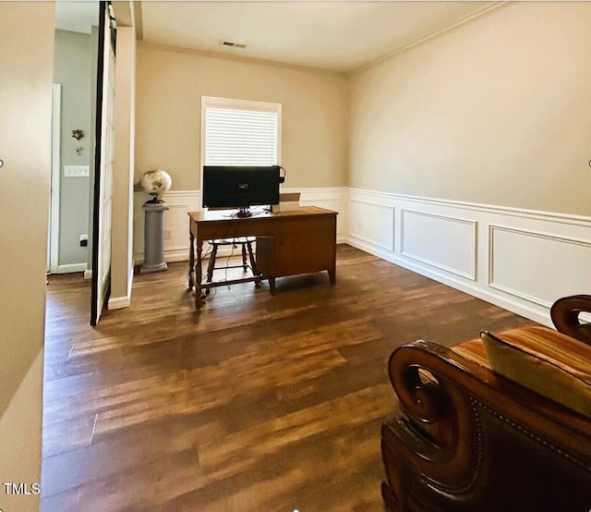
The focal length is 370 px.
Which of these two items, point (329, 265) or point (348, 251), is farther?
point (348, 251)

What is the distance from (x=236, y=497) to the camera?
53.0 inches

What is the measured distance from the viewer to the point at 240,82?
4848 mm

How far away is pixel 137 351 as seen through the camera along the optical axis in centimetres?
243

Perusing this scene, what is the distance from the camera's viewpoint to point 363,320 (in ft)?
9.76

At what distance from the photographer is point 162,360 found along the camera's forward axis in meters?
2.31

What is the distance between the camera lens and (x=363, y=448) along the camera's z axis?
1.59 metres

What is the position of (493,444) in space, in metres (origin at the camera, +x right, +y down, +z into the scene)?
(0.49, 0.47, 0.91)

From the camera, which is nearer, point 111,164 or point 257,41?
point 111,164

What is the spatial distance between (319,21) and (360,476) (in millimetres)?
3897

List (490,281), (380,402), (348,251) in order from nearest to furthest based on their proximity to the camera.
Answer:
(380,402), (490,281), (348,251)

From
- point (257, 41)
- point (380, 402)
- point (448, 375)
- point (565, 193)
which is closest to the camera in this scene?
point (448, 375)

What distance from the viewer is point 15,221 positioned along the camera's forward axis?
28.7 inches

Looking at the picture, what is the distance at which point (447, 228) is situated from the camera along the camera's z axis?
392cm

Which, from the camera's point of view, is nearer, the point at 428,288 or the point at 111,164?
the point at 111,164

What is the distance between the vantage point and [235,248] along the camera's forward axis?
5023 millimetres

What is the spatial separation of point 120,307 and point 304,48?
360cm

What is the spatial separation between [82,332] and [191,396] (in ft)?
4.18

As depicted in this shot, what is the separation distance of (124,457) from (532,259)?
3193mm

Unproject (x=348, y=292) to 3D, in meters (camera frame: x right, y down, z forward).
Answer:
(0.53, 0.36, 3.63)

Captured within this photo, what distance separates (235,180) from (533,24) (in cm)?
278

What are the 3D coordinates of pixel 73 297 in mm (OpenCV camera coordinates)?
(-2100, 389, 3455)

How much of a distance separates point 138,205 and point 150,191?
44cm
